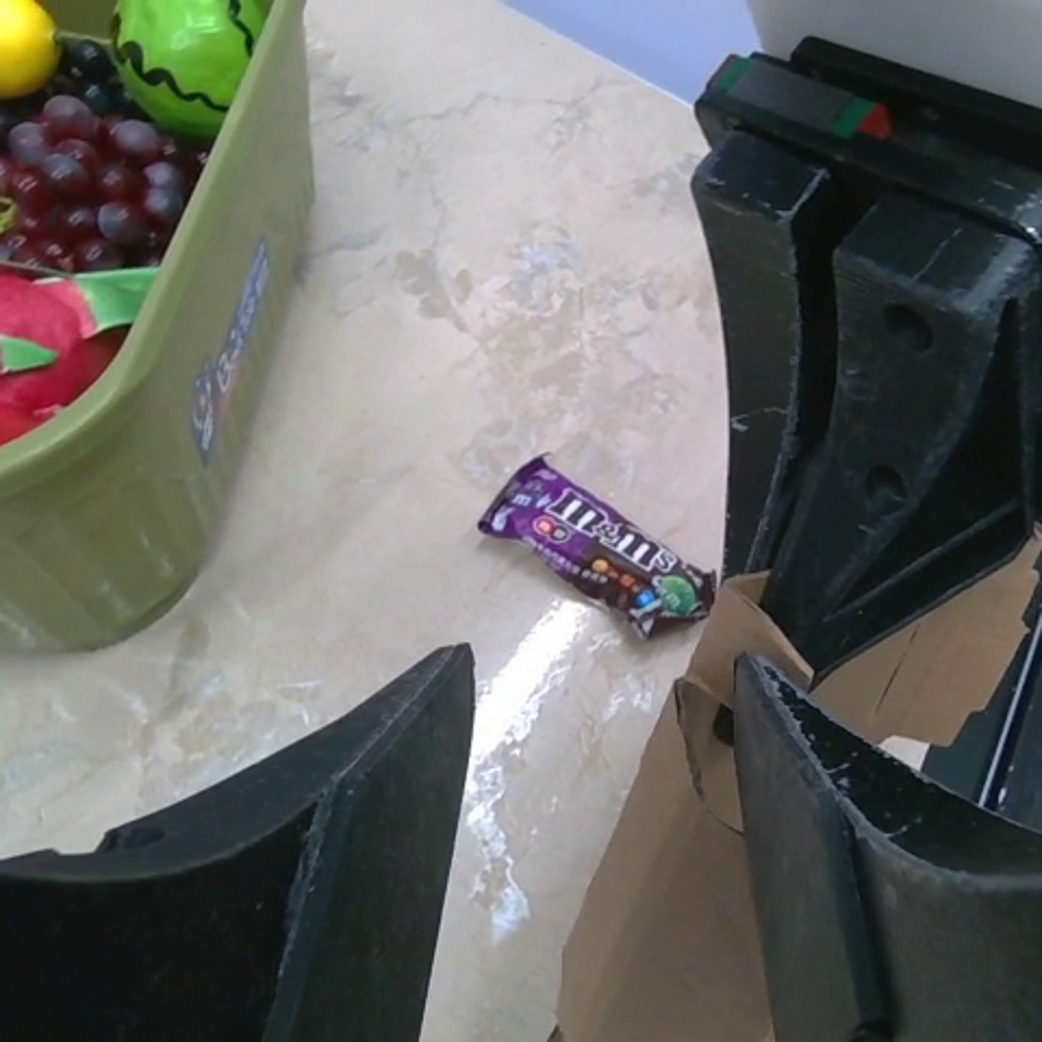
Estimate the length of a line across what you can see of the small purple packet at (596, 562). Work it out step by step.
Actual size ≈ 4.5 cm
Endpoints: (578, 588), (627, 519)
Apparent size = √((627 - 578)² + (588 - 519)²) = 85 px
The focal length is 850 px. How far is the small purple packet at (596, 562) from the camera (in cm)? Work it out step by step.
Depth = focal length · actual size / apparent size = 850 · 4.5 / 85 = 45.0 cm
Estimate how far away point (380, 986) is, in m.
0.094
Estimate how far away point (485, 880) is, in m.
0.364
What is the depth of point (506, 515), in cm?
43.2
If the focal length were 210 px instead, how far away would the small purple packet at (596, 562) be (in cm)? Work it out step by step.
Depth = focal length · actual size / apparent size = 210 · 4.5 / 85 = 11.1 cm
